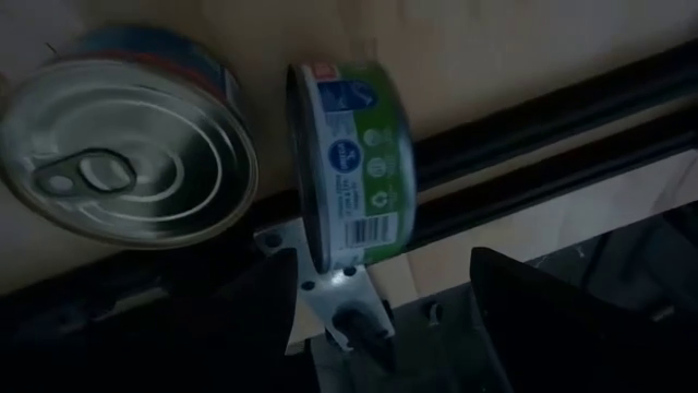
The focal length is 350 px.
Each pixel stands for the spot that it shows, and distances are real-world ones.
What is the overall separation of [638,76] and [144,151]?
248 mm

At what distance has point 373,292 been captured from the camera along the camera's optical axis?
0.857 feet

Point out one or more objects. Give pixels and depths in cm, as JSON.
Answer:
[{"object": "green-labelled round tin", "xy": [349, 164], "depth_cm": 10.8}, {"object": "gold-lidded pull-tab tin", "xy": [124, 153], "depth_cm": 12.0}]

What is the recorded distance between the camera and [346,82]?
11.5 cm

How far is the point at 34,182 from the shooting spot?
0.120 m

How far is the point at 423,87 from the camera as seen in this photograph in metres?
0.180

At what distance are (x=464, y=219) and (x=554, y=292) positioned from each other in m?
0.156

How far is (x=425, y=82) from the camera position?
179mm

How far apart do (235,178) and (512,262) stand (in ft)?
0.336

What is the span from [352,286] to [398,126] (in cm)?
16.0

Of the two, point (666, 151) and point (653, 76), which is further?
point (666, 151)

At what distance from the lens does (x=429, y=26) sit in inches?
6.28

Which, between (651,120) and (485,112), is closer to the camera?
(485,112)

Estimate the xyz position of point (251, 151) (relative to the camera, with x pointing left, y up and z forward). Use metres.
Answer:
(0.039, 0.018, 0.135)

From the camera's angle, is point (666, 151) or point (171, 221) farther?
point (666, 151)

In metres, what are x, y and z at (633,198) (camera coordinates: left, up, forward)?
(-0.224, 0.000, 0.281)

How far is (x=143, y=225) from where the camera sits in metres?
0.140

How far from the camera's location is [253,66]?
15.4 cm
